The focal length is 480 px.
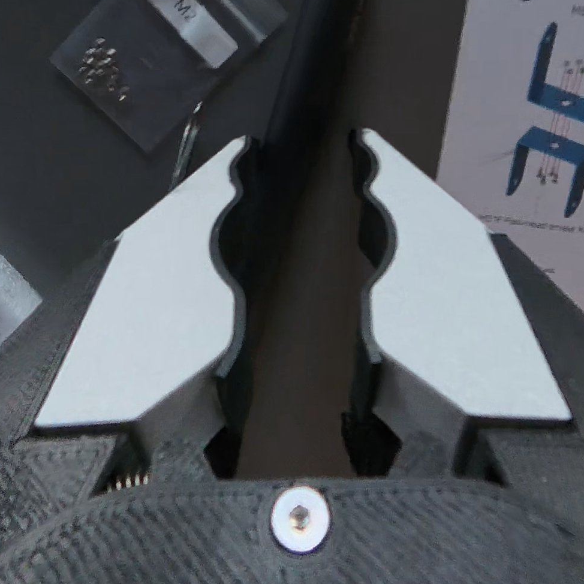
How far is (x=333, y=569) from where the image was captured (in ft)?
0.18

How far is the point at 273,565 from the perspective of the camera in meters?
0.05

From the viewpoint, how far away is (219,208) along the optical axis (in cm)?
10.2

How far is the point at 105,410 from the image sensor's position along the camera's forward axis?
71 mm

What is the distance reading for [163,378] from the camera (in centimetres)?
7.4
